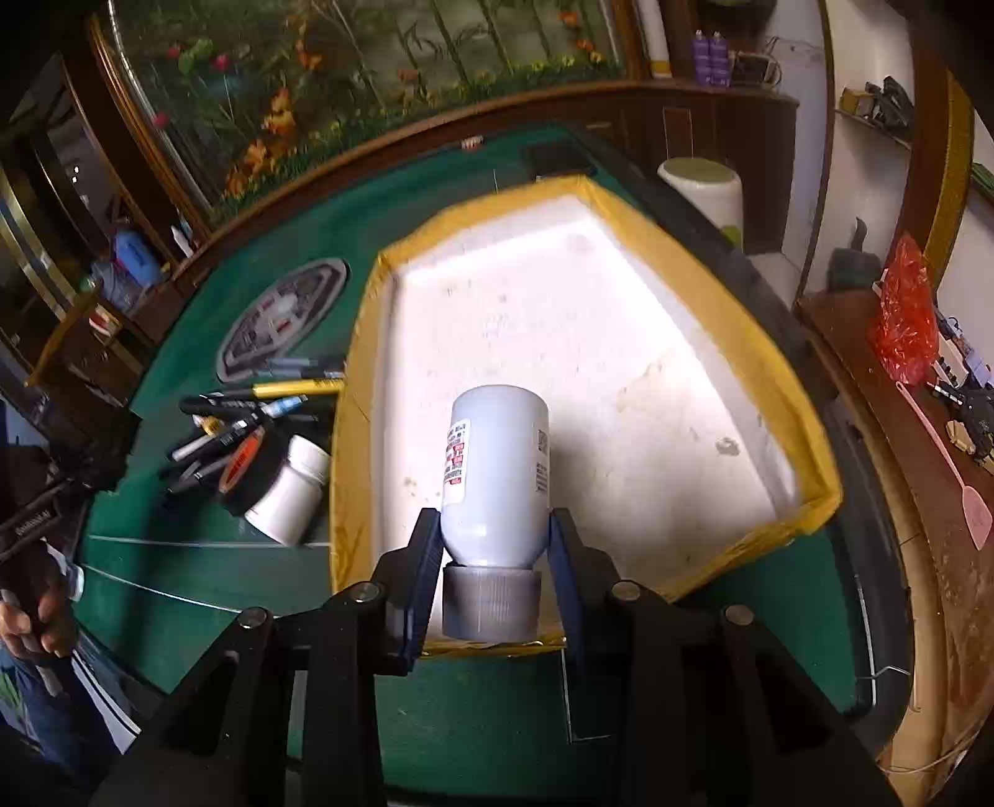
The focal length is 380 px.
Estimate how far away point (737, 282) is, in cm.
21.4
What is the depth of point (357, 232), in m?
0.441
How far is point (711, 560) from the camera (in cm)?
12.4
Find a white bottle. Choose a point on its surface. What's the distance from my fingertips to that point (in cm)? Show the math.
Where the fingertips would meet: pixel (497, 523), depth ≈ 12.9 cm
White bottle: pixel (495, 486), depth ≈ 10.7 cm
Ahead = object depth - fingertip depth = 10.7 - 12.9 = -2.2 cm
Right of the fingertips ≈ -0.1 cm
Down from the fingertips ≈ -1.7 cm
Distance = √(ahead² + right² + down²) = √((-2.2)² + (-0.1)² + (-1.7)²) = 2.8 cm
